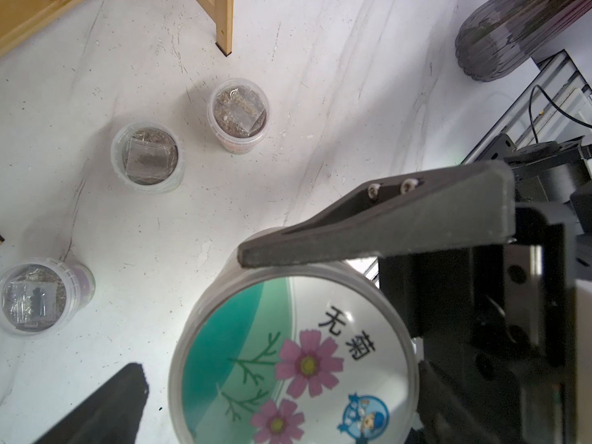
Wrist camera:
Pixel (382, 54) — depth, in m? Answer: 0.423
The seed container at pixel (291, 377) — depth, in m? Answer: 0.088
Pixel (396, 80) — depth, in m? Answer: 0.426
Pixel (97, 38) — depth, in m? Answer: 0.324
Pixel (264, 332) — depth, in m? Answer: 0.085
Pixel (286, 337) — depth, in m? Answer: 0.086
